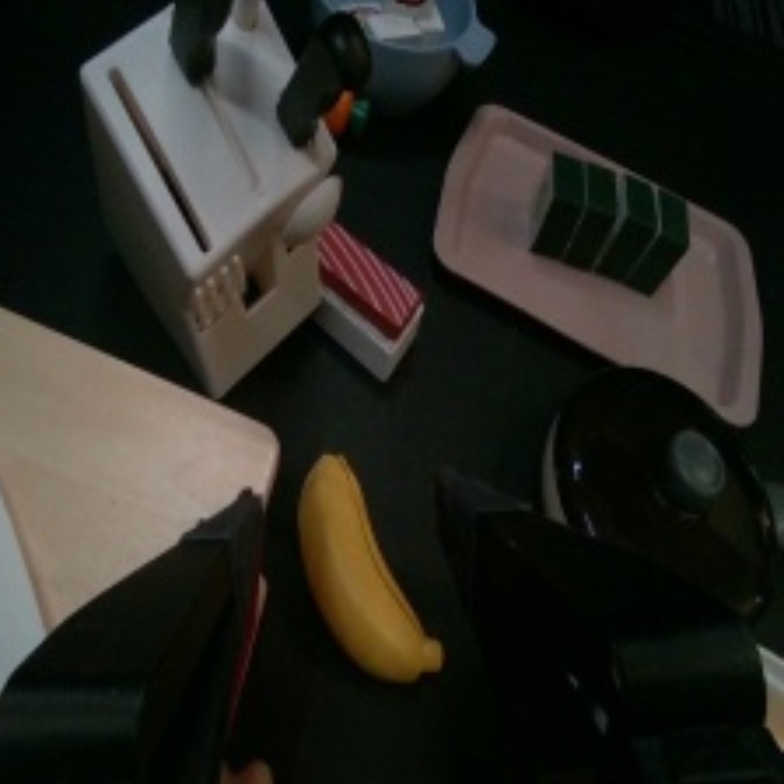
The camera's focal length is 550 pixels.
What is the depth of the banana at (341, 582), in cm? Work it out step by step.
True span: about 3.4 cm
Edges: (313, 597), (384, 560)
Apparent span = sqrt((384 - 313)^2 + (597 - 560)^2) = 80 px
Depth = focal length * true span / apparent span = 550 * 3.4 / 80 = 23.4 cm
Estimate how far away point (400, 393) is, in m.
0.320
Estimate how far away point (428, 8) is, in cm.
41.2
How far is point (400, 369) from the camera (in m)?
0.327
